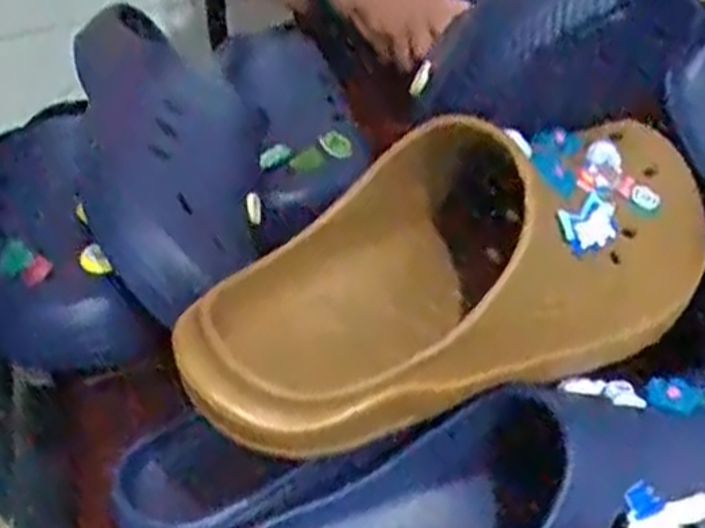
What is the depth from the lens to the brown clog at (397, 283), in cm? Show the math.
Edge pixels: (174, 359), (698, 187)
Physical size parallel to the image plane ≈ 25.8 cm
Size in the image = √((698 - 174)² + (359 - 187)²) = 552 px
Focal length ≈ 960 px
Depth = focal length × physical size / size in the image = 960 × 25.8 / 552 = 44.9 cm
